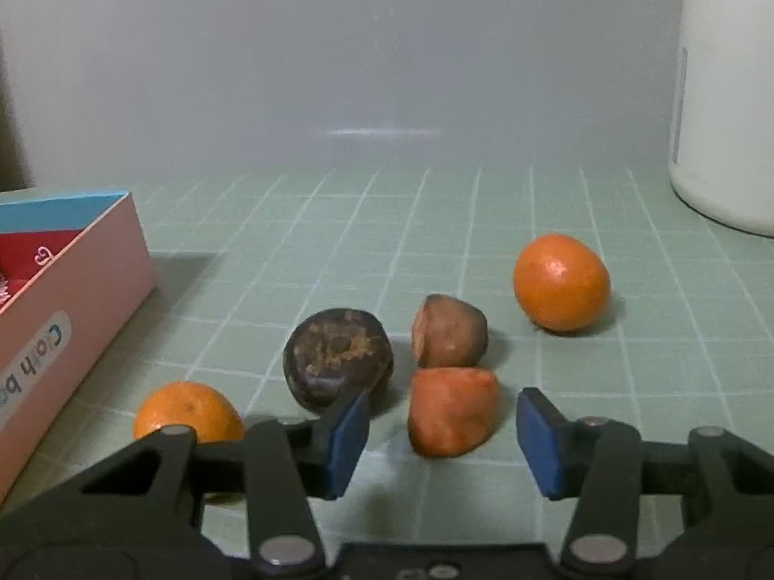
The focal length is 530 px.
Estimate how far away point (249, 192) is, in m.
0.377
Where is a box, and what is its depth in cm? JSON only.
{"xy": [29, 343], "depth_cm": 16.3}
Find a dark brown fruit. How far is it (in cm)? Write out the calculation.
Pixel: (341, 347)
Opposite edges: (284, 374), (387, 337)
Size in pixels = √((387 - 284)² + (374 - 337)²) = 109 px
Real size ≈ 4.0 cm
Distance from the camera = focal length × real size / size in pixels = 530 × 4.0 / 109 = 19.4 cm
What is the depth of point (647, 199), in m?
0.332
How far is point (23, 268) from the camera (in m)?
0.269
